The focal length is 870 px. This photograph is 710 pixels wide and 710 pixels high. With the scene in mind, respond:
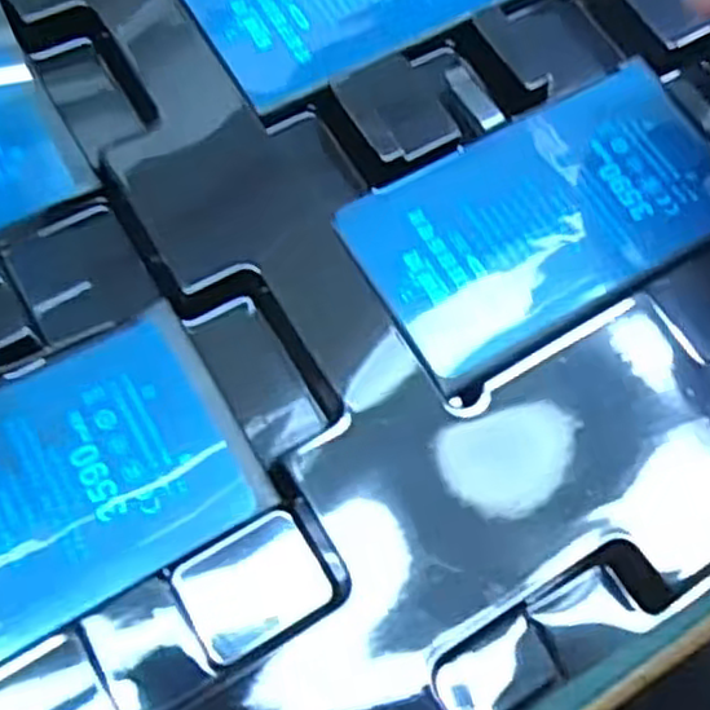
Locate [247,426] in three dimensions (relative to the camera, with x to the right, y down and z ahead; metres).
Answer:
(-0.020, 0.013, 0.165)

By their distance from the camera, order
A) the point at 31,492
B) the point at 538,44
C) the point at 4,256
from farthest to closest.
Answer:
the point at 538,44 > the point at 4,256 > the point at 31,492

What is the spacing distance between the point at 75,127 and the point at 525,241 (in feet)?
0.324

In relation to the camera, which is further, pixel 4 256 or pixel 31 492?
pixel 4 256

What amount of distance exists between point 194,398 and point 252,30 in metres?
0.087

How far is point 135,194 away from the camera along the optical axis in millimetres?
171

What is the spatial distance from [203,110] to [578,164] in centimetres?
8.2

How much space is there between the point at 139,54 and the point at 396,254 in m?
0.070

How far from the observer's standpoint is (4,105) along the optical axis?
17.9cm

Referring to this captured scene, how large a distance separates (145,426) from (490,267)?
76 millimetres

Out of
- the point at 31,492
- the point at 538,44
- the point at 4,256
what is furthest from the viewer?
the point at 538,44

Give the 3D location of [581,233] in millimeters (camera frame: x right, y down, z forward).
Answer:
(48, -26, 185)

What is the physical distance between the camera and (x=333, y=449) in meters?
0.169

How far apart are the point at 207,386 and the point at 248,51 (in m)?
0.078

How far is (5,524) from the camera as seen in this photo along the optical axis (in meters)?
0.149

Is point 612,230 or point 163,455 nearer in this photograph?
point 163,455

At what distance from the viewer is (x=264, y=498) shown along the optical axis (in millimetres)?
158

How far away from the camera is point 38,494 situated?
0.499 ft

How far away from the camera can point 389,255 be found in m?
0.178

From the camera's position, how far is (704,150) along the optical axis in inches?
7.71

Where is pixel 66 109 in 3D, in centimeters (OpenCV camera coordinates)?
(-6.2, -5.3, 18.4)

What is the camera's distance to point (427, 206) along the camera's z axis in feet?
0.602
